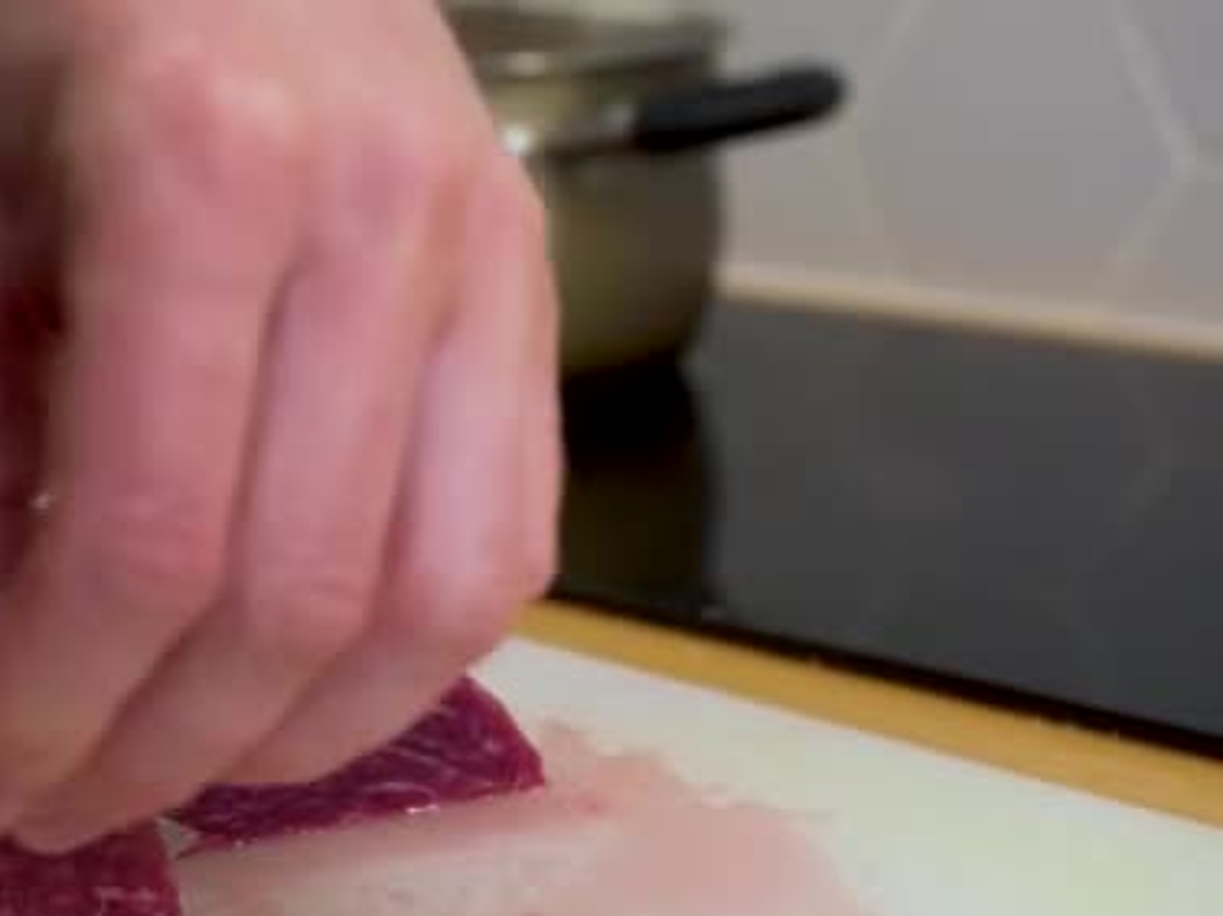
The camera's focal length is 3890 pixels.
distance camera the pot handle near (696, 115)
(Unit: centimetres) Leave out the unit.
97

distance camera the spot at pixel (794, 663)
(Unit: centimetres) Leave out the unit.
80

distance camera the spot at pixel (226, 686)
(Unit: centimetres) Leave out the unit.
57

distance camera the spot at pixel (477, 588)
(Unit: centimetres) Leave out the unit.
57

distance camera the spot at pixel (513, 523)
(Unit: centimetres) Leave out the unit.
57

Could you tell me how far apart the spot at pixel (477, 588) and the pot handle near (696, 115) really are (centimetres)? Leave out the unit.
43

